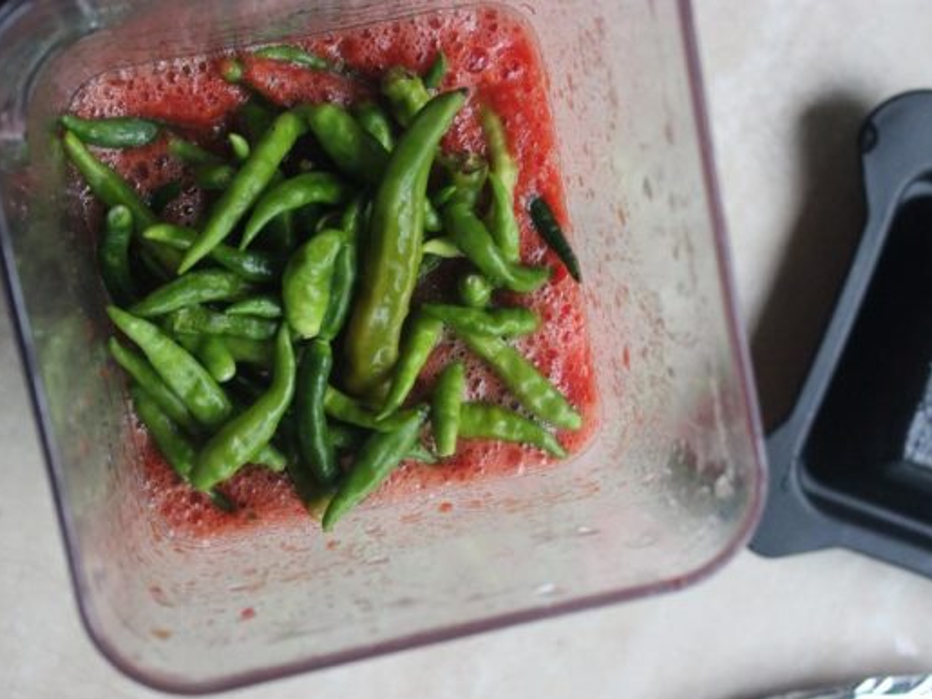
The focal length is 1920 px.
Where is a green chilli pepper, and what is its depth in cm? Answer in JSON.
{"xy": [395, 247], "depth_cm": 47.9}
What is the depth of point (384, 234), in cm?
47.8
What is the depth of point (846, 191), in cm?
56.2
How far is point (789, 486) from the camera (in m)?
0.55
